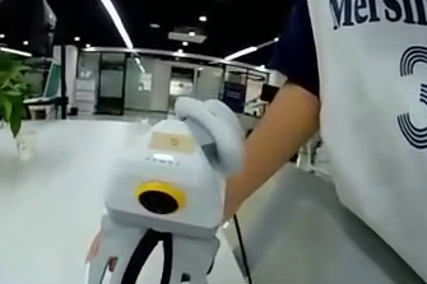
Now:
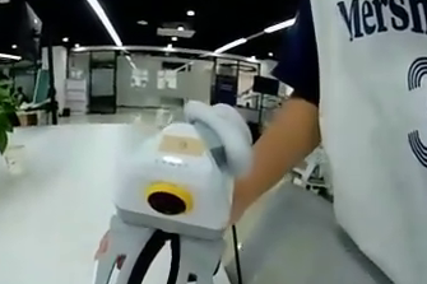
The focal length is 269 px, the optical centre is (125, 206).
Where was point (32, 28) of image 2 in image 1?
[47, 23]
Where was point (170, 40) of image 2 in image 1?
[180, 44]
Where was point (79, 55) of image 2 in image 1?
[89, 55]
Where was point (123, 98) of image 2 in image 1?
[130, 101]
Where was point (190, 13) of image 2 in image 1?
[202, 18]
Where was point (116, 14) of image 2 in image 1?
[129, 16]
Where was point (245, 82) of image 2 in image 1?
[253, 90]
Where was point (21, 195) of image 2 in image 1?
[30, 177]
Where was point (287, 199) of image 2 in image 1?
[290, 182]
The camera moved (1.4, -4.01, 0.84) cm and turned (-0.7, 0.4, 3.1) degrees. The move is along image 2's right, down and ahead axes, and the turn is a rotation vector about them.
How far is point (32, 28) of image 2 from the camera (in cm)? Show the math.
Same point in image 1: (47, 23)
Lens distortion: too large to triangulate
Depth by eye ≈ 145.7 cm
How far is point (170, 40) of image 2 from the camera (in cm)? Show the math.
Same point in image 1: (180, 44)
Lens distortion: too large to triangulate
Depth by eye ≈ 518.5 cm
